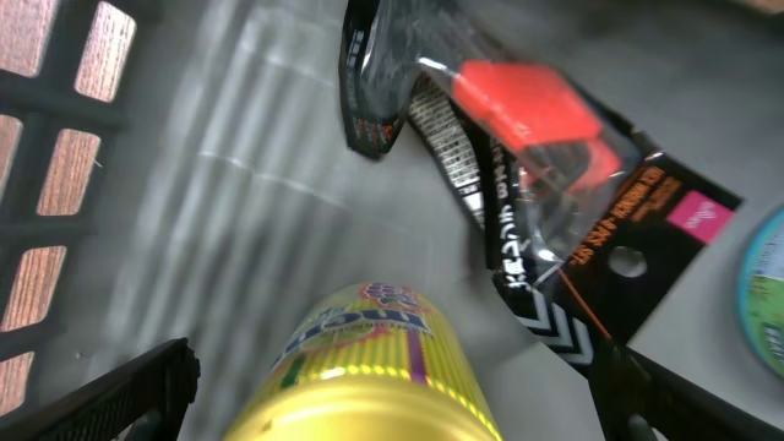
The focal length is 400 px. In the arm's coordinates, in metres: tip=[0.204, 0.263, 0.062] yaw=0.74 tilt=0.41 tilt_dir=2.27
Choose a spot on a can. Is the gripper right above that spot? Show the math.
Can: at (371, 380)
Where the gripper would land: (387, 311)
Offset right in the picture ≈ -0.003 m
Offset up in the picture ≈ 0.010 m, after correcting for the viewing angle (in raw pixels, the point is below the landing spot)
Picture right, in the arm's axes = (cos(yaw), sin(yaw)) = (cos(0.74), sin(0.74)) = (0.738, 0.674)
Picture up, in the arm's axes = (-sin(yaw), cos(yaw)) = (-0.674, 0.738)
Move = offset right · picture right + offset up · picture up = -0.003 · (0.738, 0.674) + 0.010 · (-0.674, 0.738) = (-0.009, 0.005) m
New position = tip + move = (0.204, 0.263) + (-0.009, 0.005) = (0.195, 0.268) m
Distance to move = √((-0.009)² + 0.005²) = 0.010 m
Lined up (within 0.02 m)? 0.010 < 0.02, so yes
